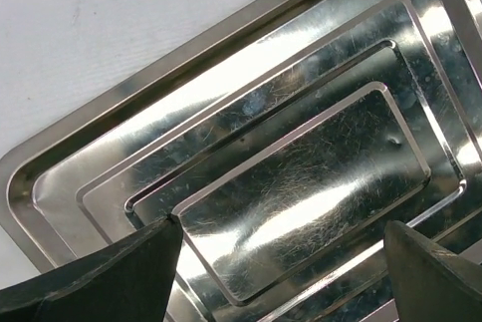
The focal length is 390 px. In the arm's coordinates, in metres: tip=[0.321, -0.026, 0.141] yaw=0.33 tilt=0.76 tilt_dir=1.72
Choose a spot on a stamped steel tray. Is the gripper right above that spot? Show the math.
Stamped steel tray: at (352, 104)
Where the gripper would land: (258, 182)
Offset right in the picture ≈ 0.067 m
Offset up in the picture ≈ 0.054 m
Picture right, in the arm's axes = (cos(yaw), sin(yaw)) = (cos(0.33), sin(0.33)) = (0.946, 0.324)
Picture up, in the arm's axes = (-sin(yaw), cos(yaw)) = (-0.324, 0.946)
Move = offset right · picture right + offset up · picture up = 0.067 · (0.946, 0.324) + 0.054 · (-0.324, 0.946) = (0.046, 0.073) m
Target = tip + move = (0.321, -0.026) + (0.046, 0.073) = (0.367, 0.047) m
Distance to move = √(0.046² + 0.073²) = 0.086 m
Lined up (within 0.02 m)? 0.086 ≥ 0.02, so no
